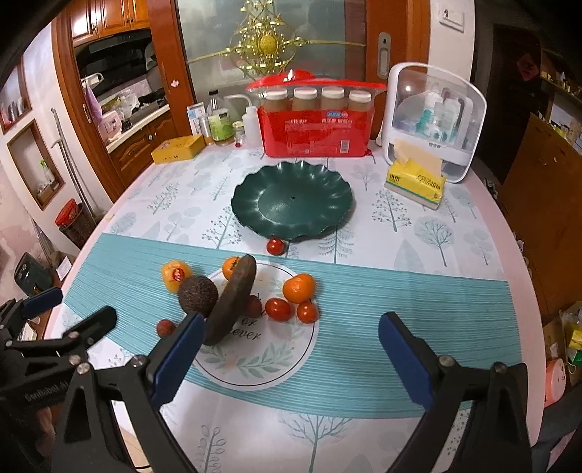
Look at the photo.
**closer one? the small red tomato at <277, 309> / the dark green dish**
The small red tomato.

**How much is the width of the small red tomato at <277, 309>, in inches?**
1.4 inches.

